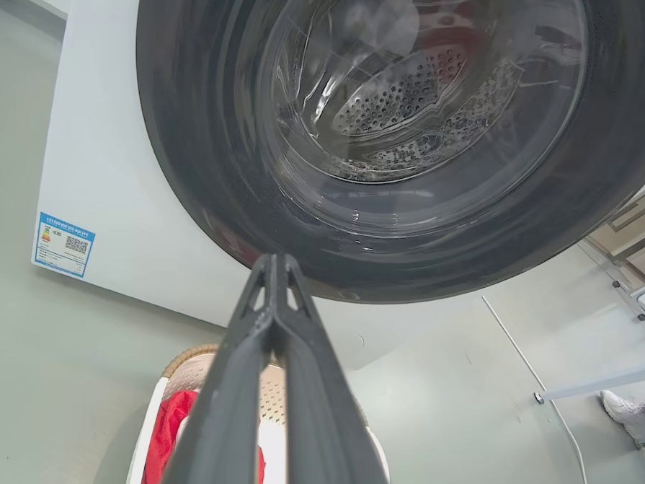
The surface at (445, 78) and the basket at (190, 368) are 42 centimeters apart.
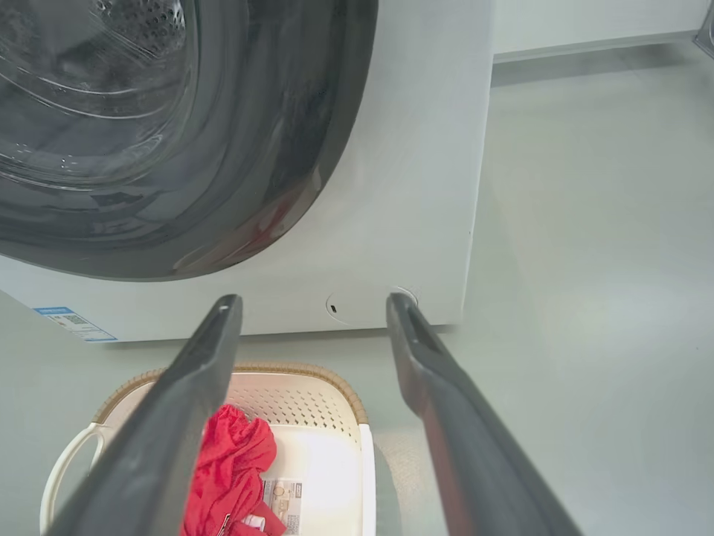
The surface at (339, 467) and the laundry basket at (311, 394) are 10 centimeters apart.
